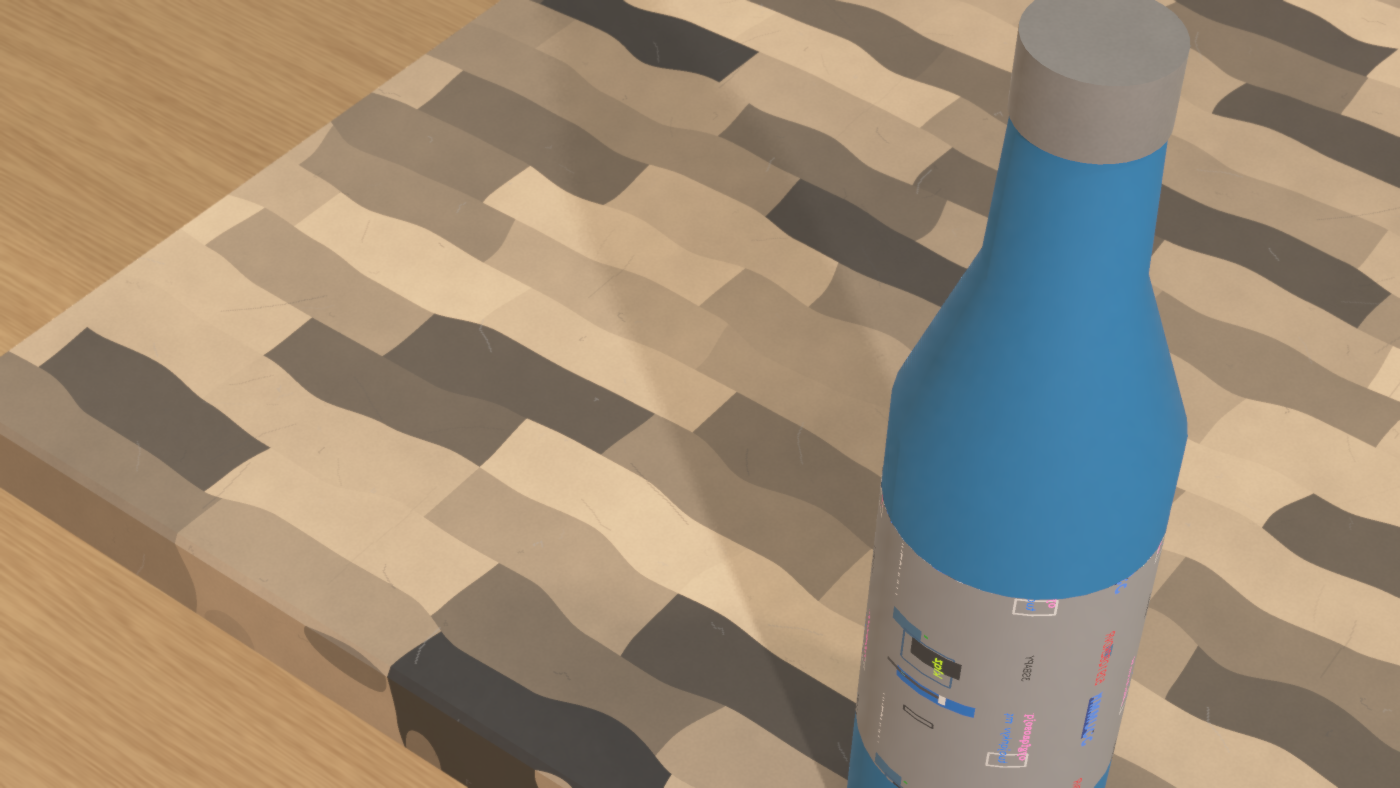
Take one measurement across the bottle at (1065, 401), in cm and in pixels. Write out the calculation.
Actual size ~ 5.8 cm
Endpoints: (894, 381), (1185, 415)
Size in the image = sqrt((1185 - 894)**2 + (415 - 381)**2) = 293 px
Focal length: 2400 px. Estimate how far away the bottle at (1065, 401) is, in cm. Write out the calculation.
Depth = focal length * actual size / size in the image = 2400 * 5.8 / 293 = 47.5 cm
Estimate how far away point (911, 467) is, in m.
0.48
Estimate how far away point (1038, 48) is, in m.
0.42
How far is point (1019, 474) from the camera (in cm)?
46.1
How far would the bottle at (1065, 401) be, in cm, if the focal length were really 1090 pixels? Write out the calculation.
Depth = focal length * actual size / size in the image = 1090 * 5.8 / 293 = 21.6 cm
